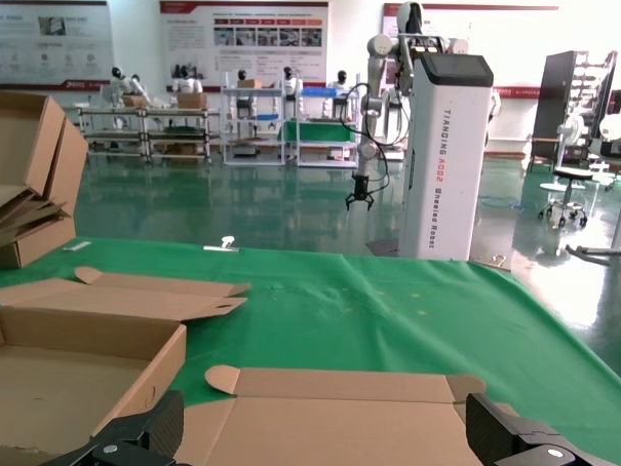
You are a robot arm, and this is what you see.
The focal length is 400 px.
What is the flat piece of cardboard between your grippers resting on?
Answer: It is resting on the table covered with a green cloth.
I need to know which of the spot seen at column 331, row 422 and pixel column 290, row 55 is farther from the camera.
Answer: pixel column 290, row 55
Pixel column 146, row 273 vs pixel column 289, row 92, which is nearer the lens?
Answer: pixel column 146, row 273
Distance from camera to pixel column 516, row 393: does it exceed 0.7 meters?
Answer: no
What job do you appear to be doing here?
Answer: Folding cardboard boxes.
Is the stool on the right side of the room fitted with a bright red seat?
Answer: No, its seat is black.
